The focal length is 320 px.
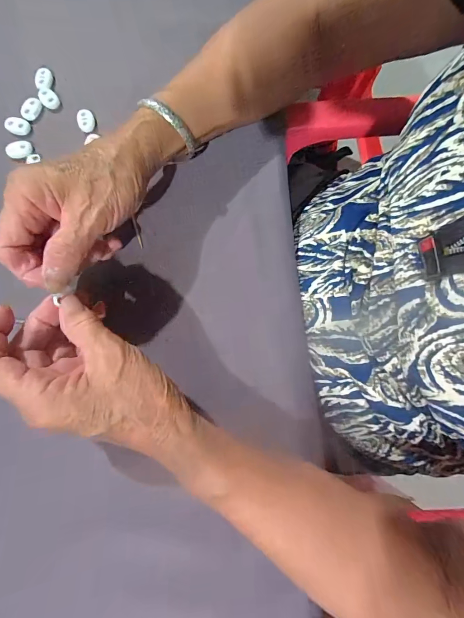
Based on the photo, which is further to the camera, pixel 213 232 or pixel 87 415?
pixel 213 232

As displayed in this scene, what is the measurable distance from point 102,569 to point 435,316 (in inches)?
60.90

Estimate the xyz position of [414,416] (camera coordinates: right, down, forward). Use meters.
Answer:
(0.141, 0.083, 0.256)

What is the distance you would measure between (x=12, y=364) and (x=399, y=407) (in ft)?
0.901

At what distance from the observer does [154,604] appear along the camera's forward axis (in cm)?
112.8

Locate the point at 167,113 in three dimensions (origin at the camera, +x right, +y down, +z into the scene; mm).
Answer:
(-46, -141, 223)

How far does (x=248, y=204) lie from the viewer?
29.8 centimetres

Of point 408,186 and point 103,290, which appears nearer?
point 408,186

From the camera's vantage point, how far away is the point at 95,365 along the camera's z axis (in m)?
0.190

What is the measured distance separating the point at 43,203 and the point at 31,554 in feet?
5.262

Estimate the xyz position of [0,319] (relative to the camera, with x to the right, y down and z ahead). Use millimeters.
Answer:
(-143, 6, 197)

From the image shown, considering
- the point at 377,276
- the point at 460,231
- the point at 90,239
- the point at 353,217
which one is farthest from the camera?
the point at 353,217

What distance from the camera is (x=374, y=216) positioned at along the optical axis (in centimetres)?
24.9

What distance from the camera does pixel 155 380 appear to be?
0.659 feet

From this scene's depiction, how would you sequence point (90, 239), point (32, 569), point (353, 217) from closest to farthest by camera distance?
1. point (90, 239)
2. point (353, 217)
3. point (32, 569)

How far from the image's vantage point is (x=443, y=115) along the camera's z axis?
0.199m

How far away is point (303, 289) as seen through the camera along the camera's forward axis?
0.969 feet

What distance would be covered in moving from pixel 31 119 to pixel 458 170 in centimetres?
35.4

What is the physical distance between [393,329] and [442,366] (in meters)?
0.051

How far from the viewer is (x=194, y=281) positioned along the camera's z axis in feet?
0.929

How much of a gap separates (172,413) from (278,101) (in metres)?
0.270

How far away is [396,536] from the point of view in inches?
8.60
